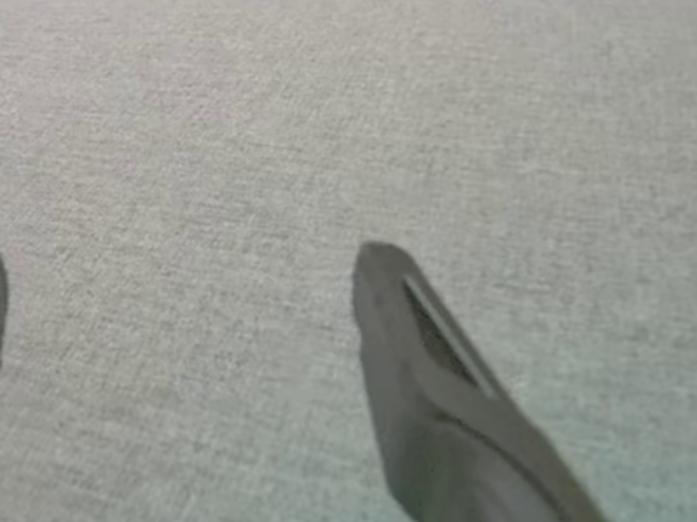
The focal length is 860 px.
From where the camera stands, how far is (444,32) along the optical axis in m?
0.252

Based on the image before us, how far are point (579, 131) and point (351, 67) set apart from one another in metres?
0.062

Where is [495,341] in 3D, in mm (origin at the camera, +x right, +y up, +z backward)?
(23, -13, -151)

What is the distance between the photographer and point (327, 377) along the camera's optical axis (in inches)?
5.69

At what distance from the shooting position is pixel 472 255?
0.167 meters

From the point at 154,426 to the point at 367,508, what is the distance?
0.035 meters

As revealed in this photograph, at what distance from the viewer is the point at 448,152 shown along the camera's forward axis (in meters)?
0.194

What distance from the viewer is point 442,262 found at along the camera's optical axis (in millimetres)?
165

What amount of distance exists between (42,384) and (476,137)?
11.0 cm

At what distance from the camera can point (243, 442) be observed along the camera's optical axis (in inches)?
5.30

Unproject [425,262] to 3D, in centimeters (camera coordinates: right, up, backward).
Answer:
(1.3, 0.0, -16.5)

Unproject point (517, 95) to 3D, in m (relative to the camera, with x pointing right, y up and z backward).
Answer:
(0.039, 0.040, -0.216)

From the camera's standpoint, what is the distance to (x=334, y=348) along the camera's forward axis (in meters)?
0.149

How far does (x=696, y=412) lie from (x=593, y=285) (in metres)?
0.029

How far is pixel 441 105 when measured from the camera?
0.695 feet

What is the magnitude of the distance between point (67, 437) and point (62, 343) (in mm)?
21

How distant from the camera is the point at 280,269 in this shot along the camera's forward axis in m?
0.164

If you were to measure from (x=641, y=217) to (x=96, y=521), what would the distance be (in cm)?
11.5
